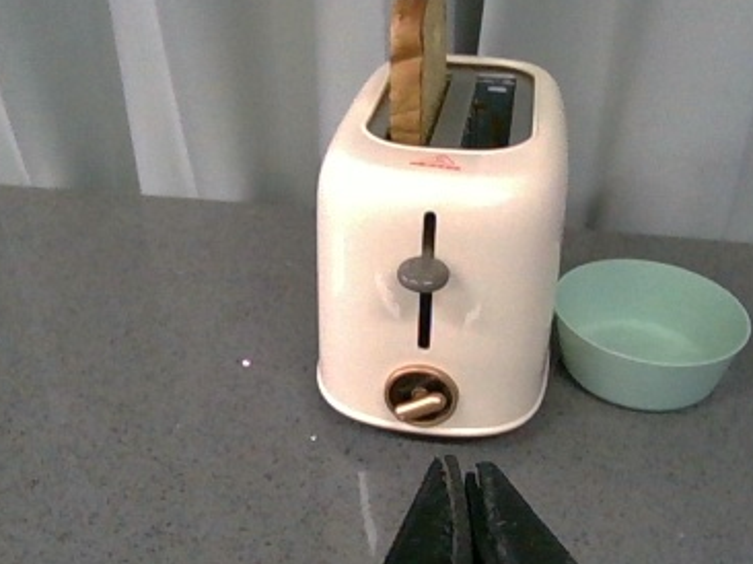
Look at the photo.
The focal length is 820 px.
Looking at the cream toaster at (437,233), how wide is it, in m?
~0.121 meters
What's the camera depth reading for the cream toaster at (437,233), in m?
~0.387 meters
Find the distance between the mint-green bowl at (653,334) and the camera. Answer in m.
~0.557 meters
